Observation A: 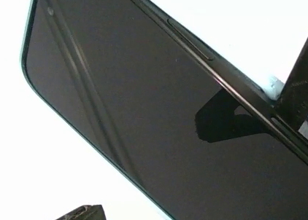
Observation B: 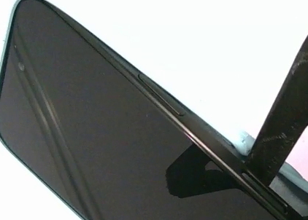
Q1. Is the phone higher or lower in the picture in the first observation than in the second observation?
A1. higher

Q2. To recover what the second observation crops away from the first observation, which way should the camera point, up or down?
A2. down

